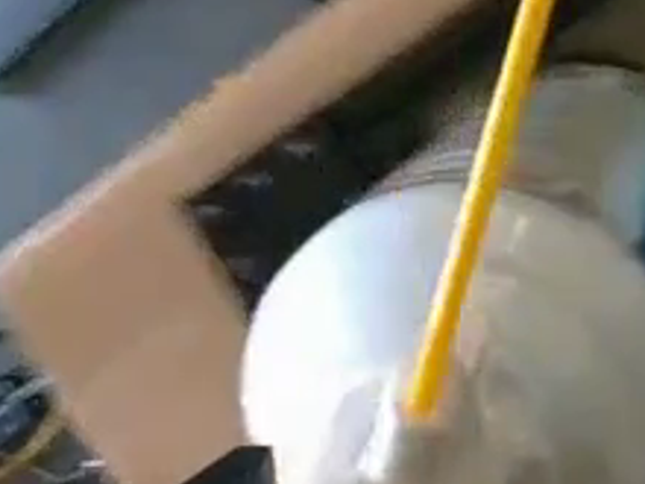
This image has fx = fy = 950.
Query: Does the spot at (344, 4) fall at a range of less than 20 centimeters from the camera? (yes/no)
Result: no
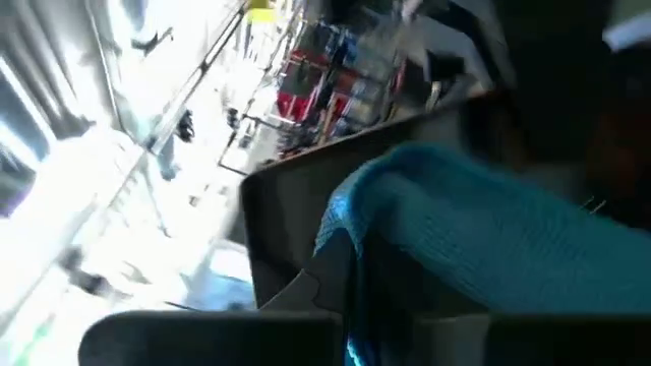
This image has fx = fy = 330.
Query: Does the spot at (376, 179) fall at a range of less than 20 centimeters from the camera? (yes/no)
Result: yes
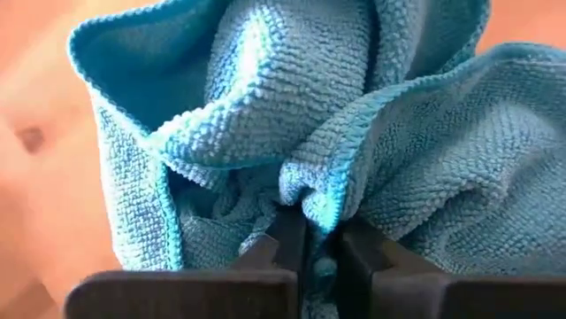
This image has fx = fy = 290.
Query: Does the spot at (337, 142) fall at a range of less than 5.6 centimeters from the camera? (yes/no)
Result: no
